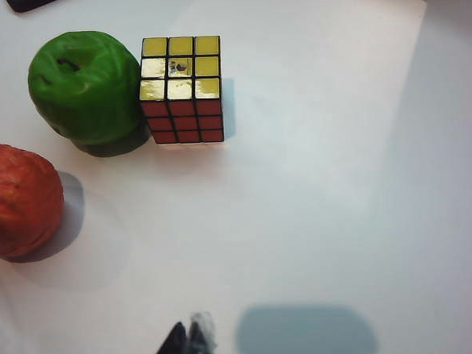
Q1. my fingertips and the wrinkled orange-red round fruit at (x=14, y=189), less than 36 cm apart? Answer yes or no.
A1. Yes

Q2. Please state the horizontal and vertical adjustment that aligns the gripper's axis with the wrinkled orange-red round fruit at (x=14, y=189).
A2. 11.8 cm left, 3.2 cm down

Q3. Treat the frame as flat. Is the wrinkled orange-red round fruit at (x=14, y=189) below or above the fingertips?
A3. Above

